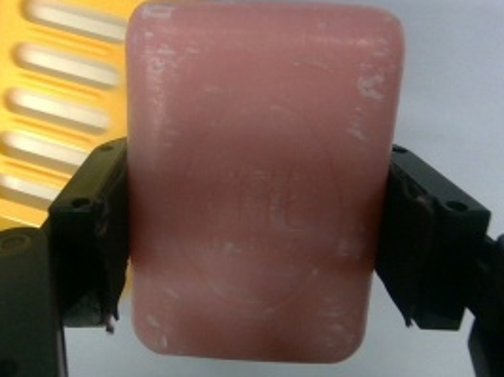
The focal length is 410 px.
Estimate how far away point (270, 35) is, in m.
0.065
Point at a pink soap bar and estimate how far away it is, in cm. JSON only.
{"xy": [264, 78], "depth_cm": 6.6}
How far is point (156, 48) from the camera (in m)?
0.066
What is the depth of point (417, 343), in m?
0.171
